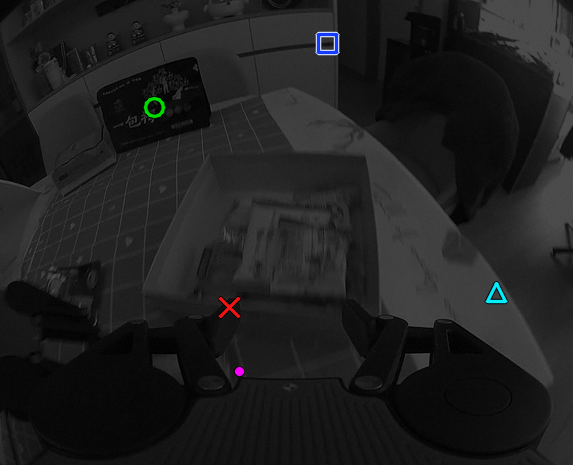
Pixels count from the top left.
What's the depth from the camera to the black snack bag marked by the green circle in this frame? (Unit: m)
~0.465 metres

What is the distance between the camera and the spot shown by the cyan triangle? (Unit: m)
~0.229 metres

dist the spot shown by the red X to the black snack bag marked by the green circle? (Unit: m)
~0.539 metres

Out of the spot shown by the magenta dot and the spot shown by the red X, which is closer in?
the spot shown by the red X

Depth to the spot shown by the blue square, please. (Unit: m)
~1.101 metres

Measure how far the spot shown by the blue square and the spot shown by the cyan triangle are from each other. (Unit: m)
~1.392 metres

